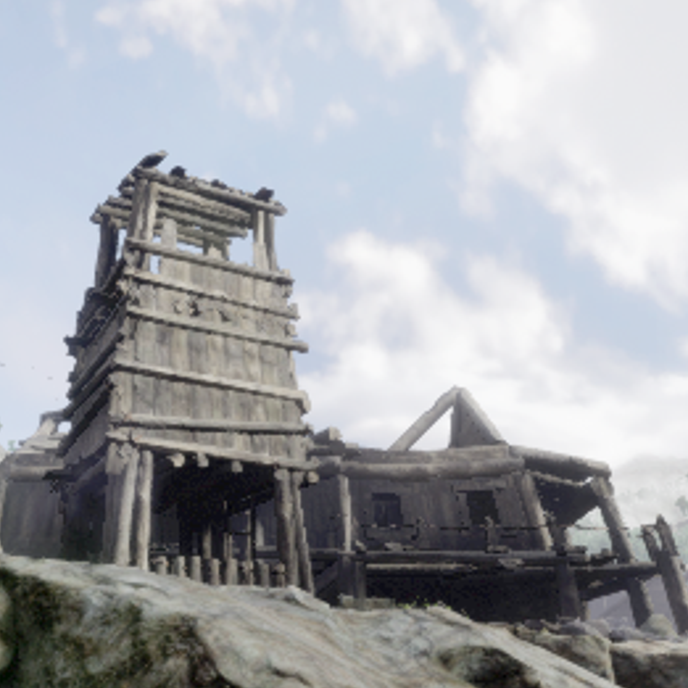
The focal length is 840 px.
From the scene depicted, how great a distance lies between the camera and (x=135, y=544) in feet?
41.9

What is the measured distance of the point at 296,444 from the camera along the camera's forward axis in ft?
49.6

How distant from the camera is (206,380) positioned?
14461mm

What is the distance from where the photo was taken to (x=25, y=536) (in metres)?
22.2

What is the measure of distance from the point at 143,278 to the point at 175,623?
10817 mm

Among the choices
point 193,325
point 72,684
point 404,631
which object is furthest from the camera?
point 193,325

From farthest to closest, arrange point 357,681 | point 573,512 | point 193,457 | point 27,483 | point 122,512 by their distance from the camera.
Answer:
point 573,512 → point 27,483 → point 193,457 → point 122,512 → point 357,681

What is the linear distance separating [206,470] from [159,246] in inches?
163

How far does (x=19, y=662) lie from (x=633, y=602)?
66.9 ft

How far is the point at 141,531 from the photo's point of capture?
12.9 metres

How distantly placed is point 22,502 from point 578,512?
15.6 m

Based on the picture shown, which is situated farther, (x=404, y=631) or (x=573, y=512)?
(x=573, y=512)

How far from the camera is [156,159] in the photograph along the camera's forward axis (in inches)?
612

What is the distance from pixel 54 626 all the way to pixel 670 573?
18.3 meters

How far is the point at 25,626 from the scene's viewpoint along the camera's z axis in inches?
187

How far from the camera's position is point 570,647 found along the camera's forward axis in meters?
9.74

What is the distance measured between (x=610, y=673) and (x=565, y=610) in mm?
11075

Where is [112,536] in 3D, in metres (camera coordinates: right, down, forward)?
(-3.67, 3.06, 12.69)

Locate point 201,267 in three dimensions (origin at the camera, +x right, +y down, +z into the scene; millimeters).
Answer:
(-2757, -1372, 15600)

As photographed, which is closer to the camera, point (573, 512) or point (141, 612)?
point (141, 612)

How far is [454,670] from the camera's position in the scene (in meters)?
6.60

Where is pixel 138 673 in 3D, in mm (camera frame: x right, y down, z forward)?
(-1096, 1749, 4293)

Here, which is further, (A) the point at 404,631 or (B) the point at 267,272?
(B) the point at 267,272
